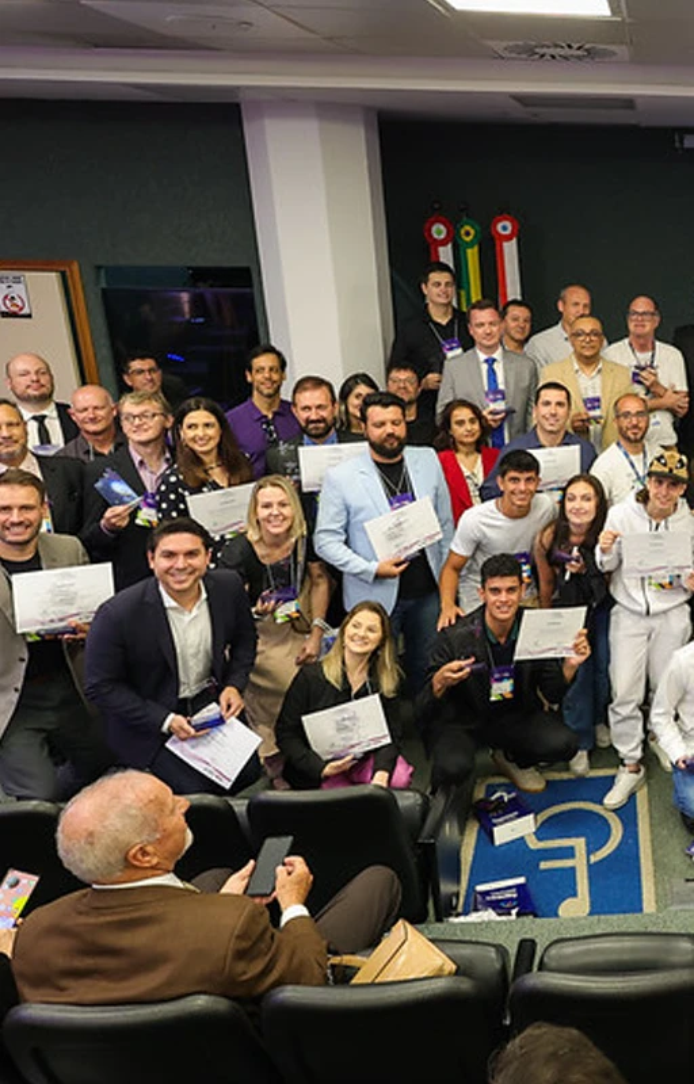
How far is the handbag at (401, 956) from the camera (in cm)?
236.9
